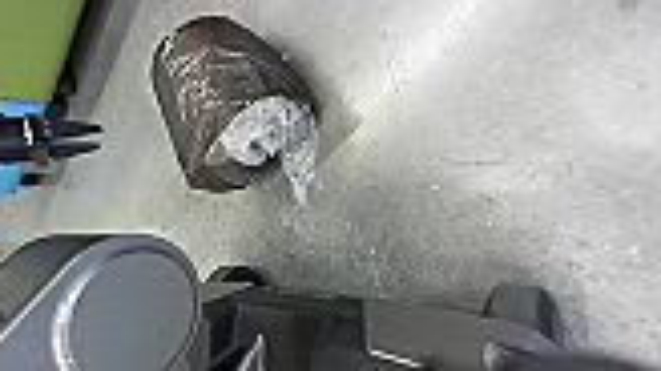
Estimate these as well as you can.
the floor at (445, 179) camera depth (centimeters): 59.0
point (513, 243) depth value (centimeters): 53.5
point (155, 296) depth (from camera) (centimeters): 30.4
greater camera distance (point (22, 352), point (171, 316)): point (171, 316)
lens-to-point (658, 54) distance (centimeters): 43.6
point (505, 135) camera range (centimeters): 53.7
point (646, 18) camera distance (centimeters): 44.1
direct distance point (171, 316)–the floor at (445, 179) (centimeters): 44.2
